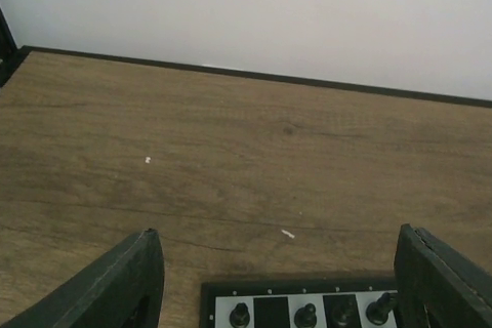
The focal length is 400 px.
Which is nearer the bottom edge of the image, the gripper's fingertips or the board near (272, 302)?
the board near (272, 302)
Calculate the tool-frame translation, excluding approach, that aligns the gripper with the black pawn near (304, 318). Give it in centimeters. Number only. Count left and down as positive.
(-2.2, 23.6)
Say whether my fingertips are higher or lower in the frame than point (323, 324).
higher
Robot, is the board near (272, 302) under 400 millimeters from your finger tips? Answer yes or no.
yes
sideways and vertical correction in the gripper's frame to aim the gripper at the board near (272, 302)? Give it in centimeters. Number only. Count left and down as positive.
(0.6, 23.5)
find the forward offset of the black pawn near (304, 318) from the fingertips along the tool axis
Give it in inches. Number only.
6.4
